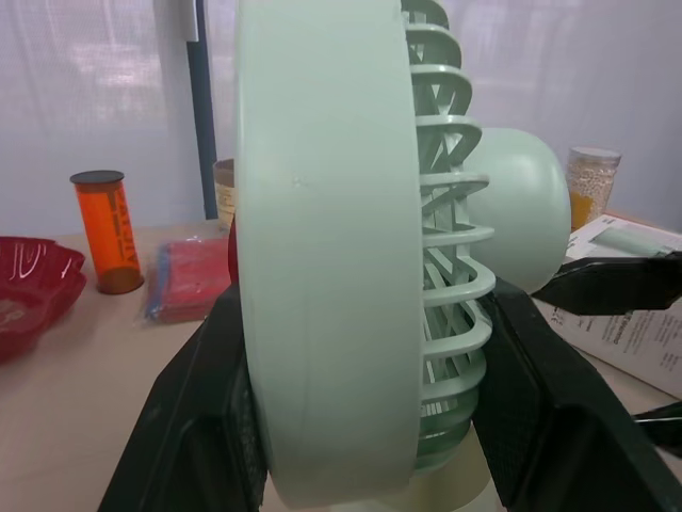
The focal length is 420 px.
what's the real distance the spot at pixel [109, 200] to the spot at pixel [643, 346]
My estimate is 51.8 cm.
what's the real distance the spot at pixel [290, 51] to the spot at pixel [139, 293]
My estimate is 44.4 cm.
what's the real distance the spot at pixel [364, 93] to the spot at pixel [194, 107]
My estimate is 70.7 cm.
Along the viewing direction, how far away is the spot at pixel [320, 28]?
6.2 cm, roughly.
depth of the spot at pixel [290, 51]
I'd estimate 6.1 cm.
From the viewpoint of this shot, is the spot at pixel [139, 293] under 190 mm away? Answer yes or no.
no
